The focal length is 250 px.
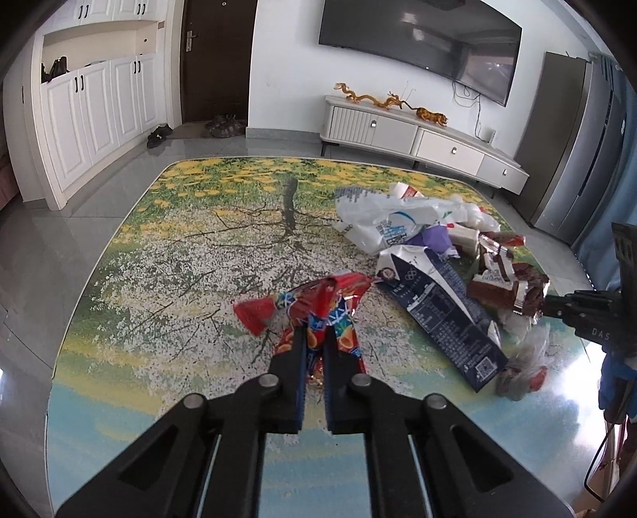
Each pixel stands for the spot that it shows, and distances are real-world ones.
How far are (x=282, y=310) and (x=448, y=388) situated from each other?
0.133 meters

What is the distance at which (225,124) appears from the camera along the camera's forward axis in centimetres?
169.9

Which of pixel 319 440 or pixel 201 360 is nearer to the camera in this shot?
pixel 319 440

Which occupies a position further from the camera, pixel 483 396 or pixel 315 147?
pixel 315 147

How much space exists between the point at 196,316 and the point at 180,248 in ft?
0.269

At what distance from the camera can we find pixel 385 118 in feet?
4.360

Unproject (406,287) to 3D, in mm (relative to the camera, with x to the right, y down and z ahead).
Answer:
(74, 15, 189)

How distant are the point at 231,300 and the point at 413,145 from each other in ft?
5.641

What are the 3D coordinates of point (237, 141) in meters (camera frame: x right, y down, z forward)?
(-0.612, -0.996, 1.661)

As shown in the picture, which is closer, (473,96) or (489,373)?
(489,373)

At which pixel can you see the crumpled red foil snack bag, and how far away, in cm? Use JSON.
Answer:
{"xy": [319, 307], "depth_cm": 10.9}

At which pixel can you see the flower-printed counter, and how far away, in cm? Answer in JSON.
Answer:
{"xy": [191, 255], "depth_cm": 20.3}

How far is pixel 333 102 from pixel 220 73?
146.8 cm

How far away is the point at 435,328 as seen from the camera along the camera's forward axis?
6.57 inches

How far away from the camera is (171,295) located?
0.563 ft

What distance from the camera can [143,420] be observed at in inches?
4.04

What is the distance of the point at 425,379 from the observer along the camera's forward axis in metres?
0.149

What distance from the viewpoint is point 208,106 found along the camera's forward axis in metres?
1.997

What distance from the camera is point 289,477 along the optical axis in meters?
0.099
